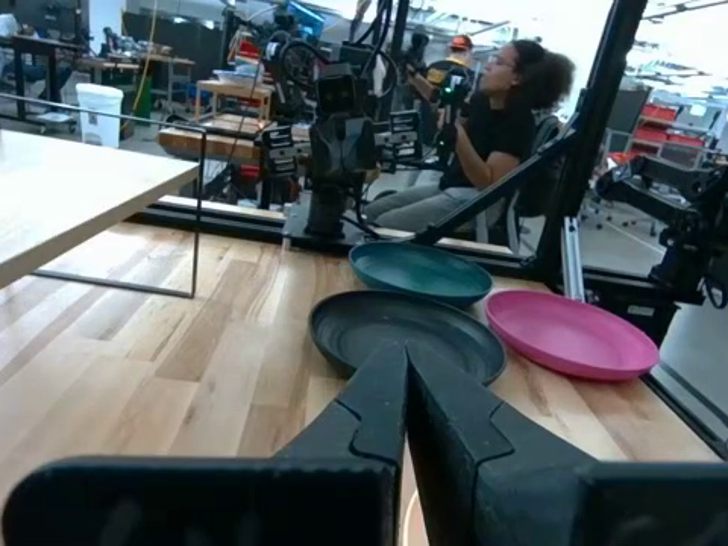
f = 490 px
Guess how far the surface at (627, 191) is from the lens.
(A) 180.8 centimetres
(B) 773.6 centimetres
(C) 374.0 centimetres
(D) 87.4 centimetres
(D) 87.4 centimetres
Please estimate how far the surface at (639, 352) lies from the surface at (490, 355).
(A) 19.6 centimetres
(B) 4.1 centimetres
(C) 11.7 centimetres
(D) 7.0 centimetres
(A) 19.6 centimetres
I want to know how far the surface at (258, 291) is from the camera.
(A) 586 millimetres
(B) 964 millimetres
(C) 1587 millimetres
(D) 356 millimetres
(A) 586 millimetres
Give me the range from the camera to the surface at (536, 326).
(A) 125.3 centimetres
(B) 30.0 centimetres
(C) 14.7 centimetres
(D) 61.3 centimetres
(D) 61.3 centimetres
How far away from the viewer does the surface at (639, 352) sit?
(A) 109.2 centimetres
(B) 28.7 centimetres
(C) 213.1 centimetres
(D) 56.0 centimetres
(D) 56.0 centimetres
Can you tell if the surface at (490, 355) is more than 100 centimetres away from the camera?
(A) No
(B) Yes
(A) No
